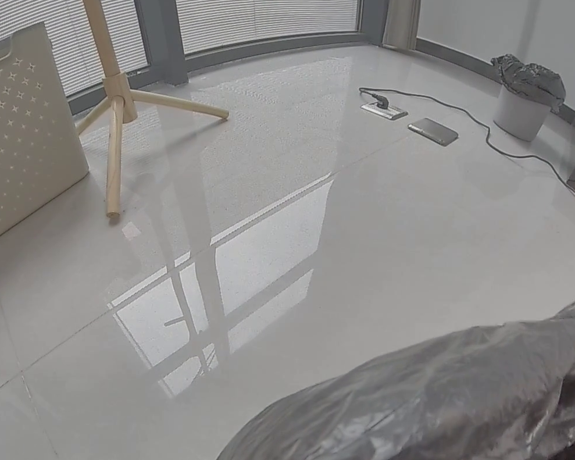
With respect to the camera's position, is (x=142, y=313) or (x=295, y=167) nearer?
(x=142, y=313)

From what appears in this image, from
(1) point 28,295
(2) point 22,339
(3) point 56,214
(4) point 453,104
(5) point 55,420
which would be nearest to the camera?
(5) point 55,420

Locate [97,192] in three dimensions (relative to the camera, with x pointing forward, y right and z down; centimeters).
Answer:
(56.6, -38.8, -9.9)

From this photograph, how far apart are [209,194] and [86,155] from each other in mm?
406

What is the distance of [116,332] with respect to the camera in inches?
13.21

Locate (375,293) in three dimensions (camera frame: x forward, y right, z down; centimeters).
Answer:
(42.8, 12.8, 8.5)

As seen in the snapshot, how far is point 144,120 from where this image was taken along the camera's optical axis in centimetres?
84.2

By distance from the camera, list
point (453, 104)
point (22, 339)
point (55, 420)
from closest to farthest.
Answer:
1. point (55, 420)
2. point (22, 339)
3. point (453, 104)

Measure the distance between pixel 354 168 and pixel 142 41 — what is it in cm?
98.7

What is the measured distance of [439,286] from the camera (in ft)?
1.487

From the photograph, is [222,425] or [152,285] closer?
[222,425]

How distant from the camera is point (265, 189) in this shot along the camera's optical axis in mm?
587

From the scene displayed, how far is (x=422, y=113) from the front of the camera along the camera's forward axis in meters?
1.010

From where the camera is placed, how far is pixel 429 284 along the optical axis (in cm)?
45.3

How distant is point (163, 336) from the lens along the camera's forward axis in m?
0.340

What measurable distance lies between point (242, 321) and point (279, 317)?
0.049m

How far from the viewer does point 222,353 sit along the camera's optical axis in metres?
0.333

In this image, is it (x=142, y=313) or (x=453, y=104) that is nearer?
(x=142, y=313)

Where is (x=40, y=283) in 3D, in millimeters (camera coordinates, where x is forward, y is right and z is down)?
(381, -396, 65)

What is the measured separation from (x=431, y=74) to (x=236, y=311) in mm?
1667

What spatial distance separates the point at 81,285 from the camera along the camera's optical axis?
0.386 m

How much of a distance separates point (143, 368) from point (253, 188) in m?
0.390

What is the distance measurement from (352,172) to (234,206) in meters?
0.270
